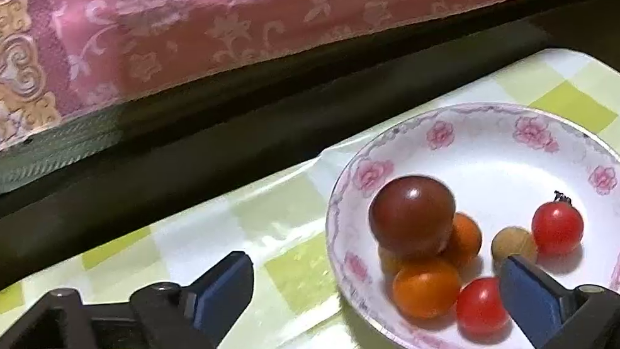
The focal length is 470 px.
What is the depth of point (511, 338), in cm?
21.0
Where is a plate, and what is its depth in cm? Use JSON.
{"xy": [502, 159], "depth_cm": 29.9}
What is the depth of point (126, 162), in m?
0.27
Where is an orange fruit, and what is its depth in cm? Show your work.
Position in the image: (425, 286)
Edge pixels: (392, 293), (461, 284)
Apparent span = sqrt((461 - 392)^2 + (293 - 284)^2) = 70 px
Actual span: about 3.3 cm
Depth = focal length * actual span / apparent span = 470 * 3.3 / 70 = 22.2 cm
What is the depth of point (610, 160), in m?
0.26
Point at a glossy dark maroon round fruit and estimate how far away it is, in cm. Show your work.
Position in the image: (411, 213)
Edge pixels: (369, 216), (453, 216)
Apparent span = 453 - 369 = 84 px
Actual span: about 3.9 cm
Depth = focal length * actual span / apparent span = 470 * 3.9 / 84 = 21.8 cm
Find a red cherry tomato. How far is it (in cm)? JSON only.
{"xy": [558, 227], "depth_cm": 23.2}
